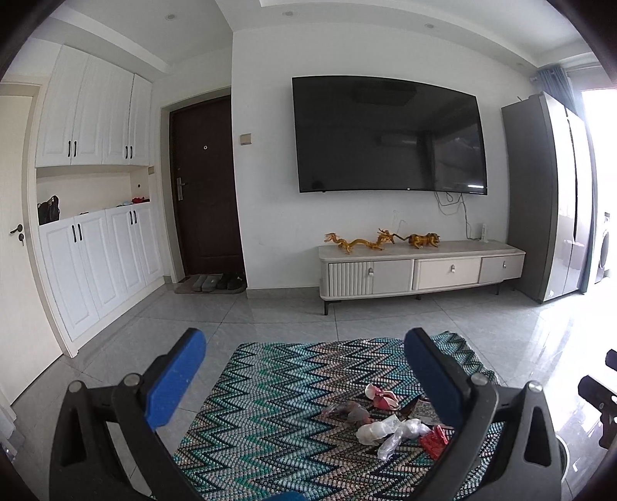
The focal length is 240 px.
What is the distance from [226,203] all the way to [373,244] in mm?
1535

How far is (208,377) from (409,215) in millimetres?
1719

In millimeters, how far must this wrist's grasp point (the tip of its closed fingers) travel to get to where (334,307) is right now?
1585

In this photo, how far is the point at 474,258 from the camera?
144.1 centimetres

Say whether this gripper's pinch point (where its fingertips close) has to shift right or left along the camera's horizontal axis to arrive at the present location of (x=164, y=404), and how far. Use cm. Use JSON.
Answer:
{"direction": "left", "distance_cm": 5.2}

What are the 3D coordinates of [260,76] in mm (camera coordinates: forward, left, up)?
(1425, 352, 1440)

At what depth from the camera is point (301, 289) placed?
6.094 feet

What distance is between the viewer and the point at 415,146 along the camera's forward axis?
1.468 m

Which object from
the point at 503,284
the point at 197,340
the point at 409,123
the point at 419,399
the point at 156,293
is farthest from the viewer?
the point at 156,293

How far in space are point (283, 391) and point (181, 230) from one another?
249.9 centimetres

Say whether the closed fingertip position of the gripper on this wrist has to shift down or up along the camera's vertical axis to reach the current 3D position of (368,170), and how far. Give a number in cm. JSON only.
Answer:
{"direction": "up", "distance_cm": 66.3}

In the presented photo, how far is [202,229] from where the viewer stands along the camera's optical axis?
7.858 ft

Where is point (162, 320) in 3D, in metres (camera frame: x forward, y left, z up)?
(1.604, 1.145, -0.485)

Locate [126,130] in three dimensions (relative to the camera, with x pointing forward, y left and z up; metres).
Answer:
(1.516, 1.701, 1.229)

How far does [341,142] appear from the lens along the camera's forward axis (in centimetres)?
148.8

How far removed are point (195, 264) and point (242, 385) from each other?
2.379m

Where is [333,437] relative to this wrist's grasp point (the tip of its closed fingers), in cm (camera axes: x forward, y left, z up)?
(17.0, -4.6, -25.3)

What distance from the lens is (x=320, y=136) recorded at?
58.06 inches

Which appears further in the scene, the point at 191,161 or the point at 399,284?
the point at 191,161

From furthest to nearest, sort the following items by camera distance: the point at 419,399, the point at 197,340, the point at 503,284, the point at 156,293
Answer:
the point at 156,293
the point at 503,284
the point at 419,399
the point at 197,340

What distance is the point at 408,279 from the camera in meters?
1.507

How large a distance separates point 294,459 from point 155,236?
8.359ft

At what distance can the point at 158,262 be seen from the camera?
2.232 metres

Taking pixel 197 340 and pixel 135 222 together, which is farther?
pixel 135 222

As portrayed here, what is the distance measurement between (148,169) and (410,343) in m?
2.779

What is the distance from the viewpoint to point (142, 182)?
203.9cm

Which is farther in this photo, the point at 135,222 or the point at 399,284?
the point at 135,222
